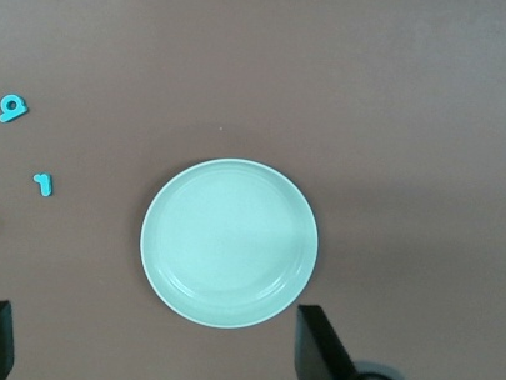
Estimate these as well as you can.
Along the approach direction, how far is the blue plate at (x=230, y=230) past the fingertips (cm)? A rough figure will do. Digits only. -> 39
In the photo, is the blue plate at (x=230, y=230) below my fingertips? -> no
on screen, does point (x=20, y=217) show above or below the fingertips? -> above
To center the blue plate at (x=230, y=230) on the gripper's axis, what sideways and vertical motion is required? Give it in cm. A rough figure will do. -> right by 6, down by 9
